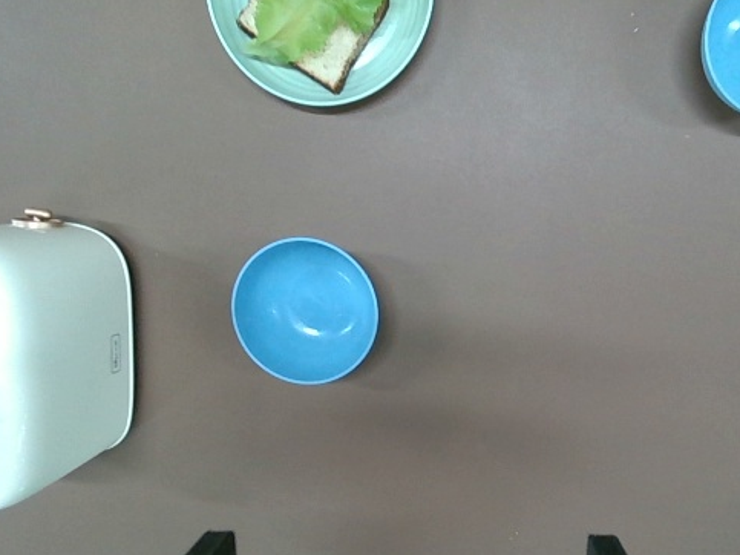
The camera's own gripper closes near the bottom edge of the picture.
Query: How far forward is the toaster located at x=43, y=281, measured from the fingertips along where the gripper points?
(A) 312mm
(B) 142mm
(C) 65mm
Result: A
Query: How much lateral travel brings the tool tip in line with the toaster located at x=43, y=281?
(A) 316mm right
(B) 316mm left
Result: B
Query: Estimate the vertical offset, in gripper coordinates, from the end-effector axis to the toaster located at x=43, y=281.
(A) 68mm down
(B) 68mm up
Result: B
